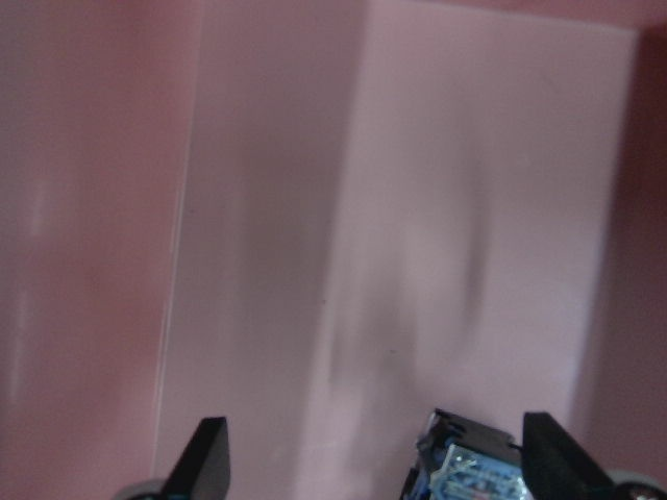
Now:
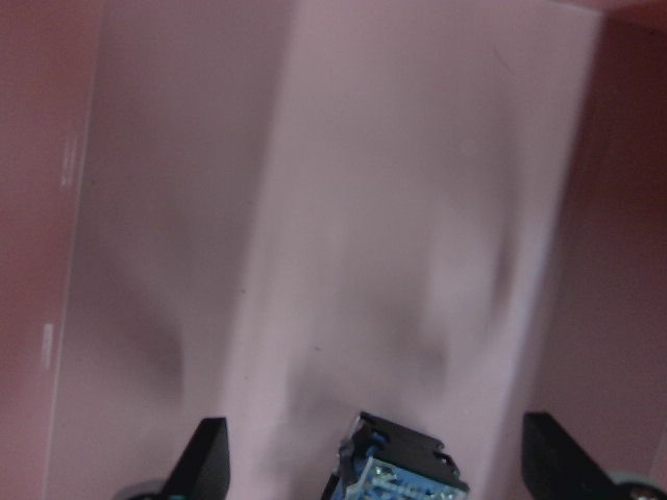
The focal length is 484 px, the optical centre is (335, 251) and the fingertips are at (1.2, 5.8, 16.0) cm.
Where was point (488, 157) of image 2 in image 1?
[540, 168]
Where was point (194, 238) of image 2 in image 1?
[279, 255]
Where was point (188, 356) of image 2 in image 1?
[275, 365]
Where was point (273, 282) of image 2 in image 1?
[350, 292]
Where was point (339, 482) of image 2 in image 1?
[420, 473]
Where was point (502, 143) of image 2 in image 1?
[553, 154]
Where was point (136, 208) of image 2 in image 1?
[228, 232]
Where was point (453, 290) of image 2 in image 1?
[516, 291]
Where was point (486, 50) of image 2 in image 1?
[532, 72]
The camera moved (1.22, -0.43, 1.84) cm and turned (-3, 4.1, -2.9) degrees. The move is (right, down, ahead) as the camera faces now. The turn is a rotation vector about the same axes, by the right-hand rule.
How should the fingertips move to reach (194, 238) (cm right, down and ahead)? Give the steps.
Match in image 1: (279, 255)
Lens distortion: small
With the camera's turn undone = (279, 255) rotated by (3, -4.1, 2.9) degrees = (244, 226)
Shift in x = 244 - 194 = 50 px
Pixels from centre = 244 - 335 = -91 px
Depth = (focal length · move right - pixels from centre · move ahead) / shift = (484 · 1.22 - (-91) · 1.84) / 50 = (590.48 - (-167.44)) / 50 = 757.92 / 50 = 15.2 cm
Right of the camera = (x - centre x) · depth / focal length = (194 - 335) · 15.2 / 484 = -4.4 cm
Down from the camera = (y - centre y) · depth / focal length = (238 - 251) · 15.2 / 484 = -0.4 cm
From the fingertips = (right, down, depth) - fingertips = (-4.4, -0.4, 15.2) - (1.2, 5.8, 16.0) = (-5.6, -6.2, -0.8) cm
Between the fingers? no
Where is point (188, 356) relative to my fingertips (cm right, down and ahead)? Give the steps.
Match in image 1: (275, 365)
Lens distortion: small
With the camera's turn undone = (275, 365) rotated by (3, -4.1, 2.9) degrees = (235, 336)
Shift in x = 235 - 188 = 47 px
Pixels from centre = 235 - 335 = -100 px
Depth = (focal length · move right - pixels from centre · move ahead) / shift = (484 · 1.22 - (-100) · 1.84) / 47 = (590.48 - (-184)) / 47 = 774.48 / 47 = 16.5 cm
Right of the camera = (x - centre x) · depth / focal length = (188 - 335) · 16.5 / 484 = -5.0 cm
Down from the camera = (y - centre y) · depth / focal length = (356 - 251) · 16.5 / 484 = 3.6 cm
From the fingertips = (right, down, depth) - fingertips = (-5.0, 3.6, 16.5) - (1.2, 5.8, 16.0) = (-6.2, -2.2, 0.5) cm
Between the fingers? no
